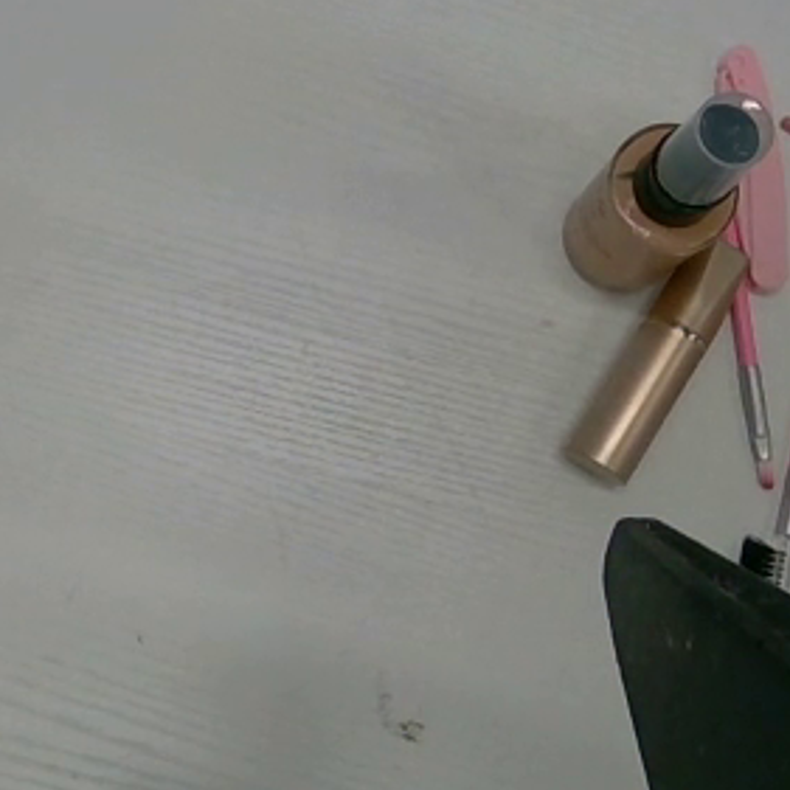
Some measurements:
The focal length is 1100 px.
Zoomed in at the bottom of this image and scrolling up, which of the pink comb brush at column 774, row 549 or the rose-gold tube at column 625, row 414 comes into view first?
the pink comb brush
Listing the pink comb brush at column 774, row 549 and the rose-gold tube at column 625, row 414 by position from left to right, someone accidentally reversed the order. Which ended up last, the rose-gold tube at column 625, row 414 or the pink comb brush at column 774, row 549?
the rose-gold tube
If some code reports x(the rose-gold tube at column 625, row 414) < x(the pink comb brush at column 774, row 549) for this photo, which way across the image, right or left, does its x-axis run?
right
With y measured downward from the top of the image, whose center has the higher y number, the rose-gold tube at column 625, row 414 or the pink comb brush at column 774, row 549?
the pink comb brush
